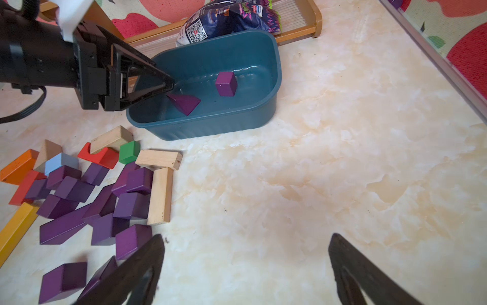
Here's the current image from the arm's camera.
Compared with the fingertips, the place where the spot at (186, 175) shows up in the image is higher.
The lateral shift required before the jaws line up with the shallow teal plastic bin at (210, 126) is 5.4 cm to the left.
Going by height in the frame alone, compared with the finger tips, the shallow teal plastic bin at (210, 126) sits higher.
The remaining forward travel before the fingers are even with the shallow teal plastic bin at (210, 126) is 18.3 cm.
